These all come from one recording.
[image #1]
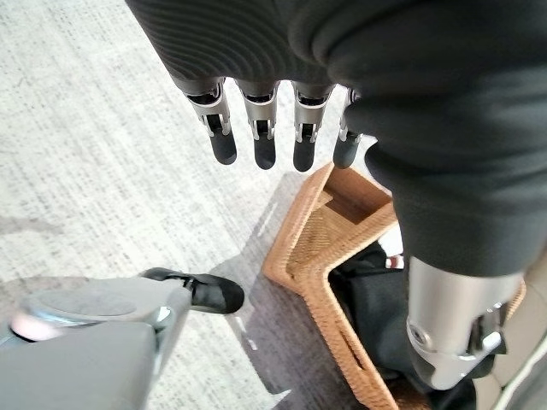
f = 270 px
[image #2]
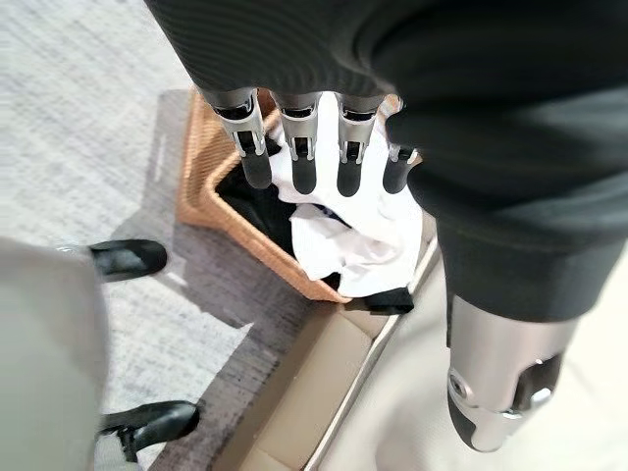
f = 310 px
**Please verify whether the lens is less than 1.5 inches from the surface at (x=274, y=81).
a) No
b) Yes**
a) No

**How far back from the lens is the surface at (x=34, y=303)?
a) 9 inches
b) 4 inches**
b) 4 inches

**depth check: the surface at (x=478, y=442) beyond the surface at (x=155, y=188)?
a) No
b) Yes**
a) No

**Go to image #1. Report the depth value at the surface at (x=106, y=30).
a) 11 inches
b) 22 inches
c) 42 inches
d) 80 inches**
b) 22 inches

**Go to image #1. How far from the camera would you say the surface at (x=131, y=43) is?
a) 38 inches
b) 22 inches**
b) 22 inches

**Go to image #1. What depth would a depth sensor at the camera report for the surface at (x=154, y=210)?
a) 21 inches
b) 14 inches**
a) 21 inches

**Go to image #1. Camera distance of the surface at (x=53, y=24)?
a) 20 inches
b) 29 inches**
a) 20 inches

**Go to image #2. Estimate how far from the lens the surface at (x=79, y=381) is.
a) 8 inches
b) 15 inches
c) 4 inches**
c) 4 inches

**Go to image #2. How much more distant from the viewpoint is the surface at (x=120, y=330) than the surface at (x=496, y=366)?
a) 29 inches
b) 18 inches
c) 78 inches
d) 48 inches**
b) 18 inches

